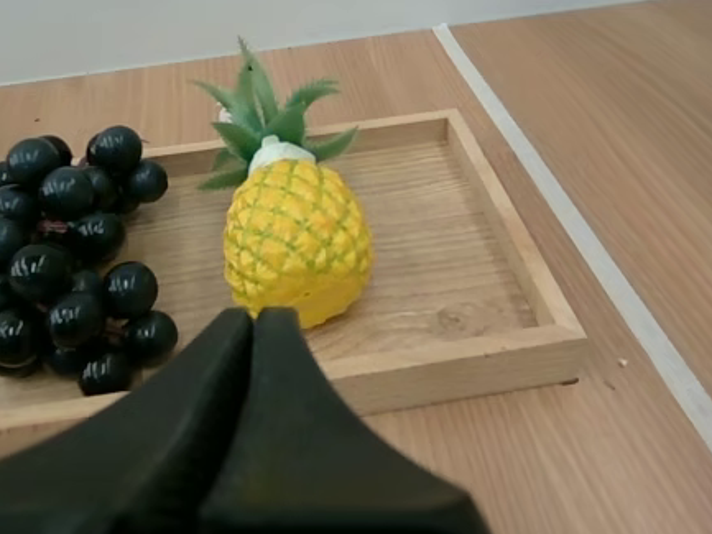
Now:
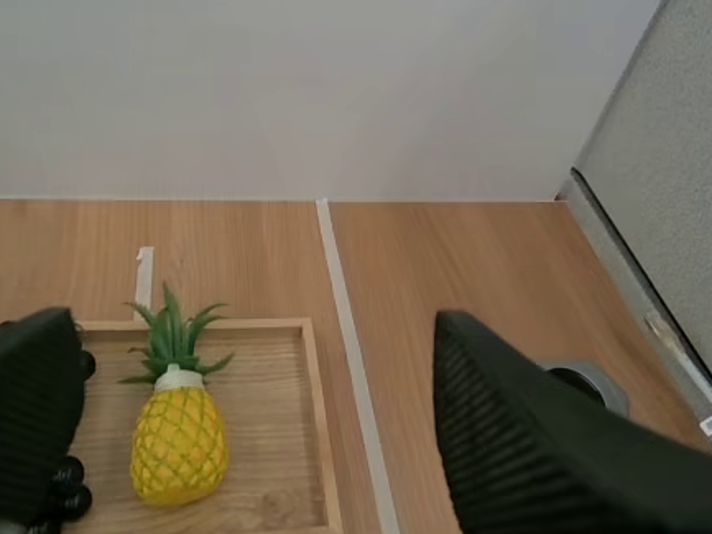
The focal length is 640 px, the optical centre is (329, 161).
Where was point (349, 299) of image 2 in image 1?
[503, 105]
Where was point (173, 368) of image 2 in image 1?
[270, 142]
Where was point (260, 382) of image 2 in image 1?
[402, 189]
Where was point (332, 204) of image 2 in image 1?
[455, 27]
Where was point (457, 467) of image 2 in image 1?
on the gripper
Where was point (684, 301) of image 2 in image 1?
out of view
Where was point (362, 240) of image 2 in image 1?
[502, 52]
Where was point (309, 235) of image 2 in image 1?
[432, 56]
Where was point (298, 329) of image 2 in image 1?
[442, 124]
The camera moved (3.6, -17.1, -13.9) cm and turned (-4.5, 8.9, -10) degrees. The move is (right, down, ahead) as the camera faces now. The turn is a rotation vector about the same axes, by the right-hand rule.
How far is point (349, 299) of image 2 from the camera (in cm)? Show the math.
Match in image 1: (503, 105)
Lens distortion: small
Without the rotation = (503, 105) rotated by (4.5, -8.9, 10) degrees = (412, 79)
Disparity in y = 79 - 299 = -220 px
Pixels from centre = 79 - 161 = -82 px
Depth = (focal length × move down - pixels from centre × move ahead) / disparity = (640 × (-17.1) - (-82) × (-13.9)) / (-220) = (-10944 - 1139.8) / (-220) = -12083.8 / (-220) = 54.9 cm
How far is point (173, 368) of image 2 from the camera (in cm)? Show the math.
Match in image 1: (270, 142)
Lens distortion: small
Without the rotation = (270, 142) rotated by (4.5, -8.9, 10) degrees = (176, 71)
Disparity in y = 71 - 368 = -297 px
Pixels from centre = 71 - 161 = -90 px
Depth = (focal length × move down - pixels from centre × move ahead) / disparity = (640 × (-17.1) - (-90) × (-13.9)) / (-297) = (-10944 - 1251) / (-297) = -12195 / (-297) = 41.1 cm
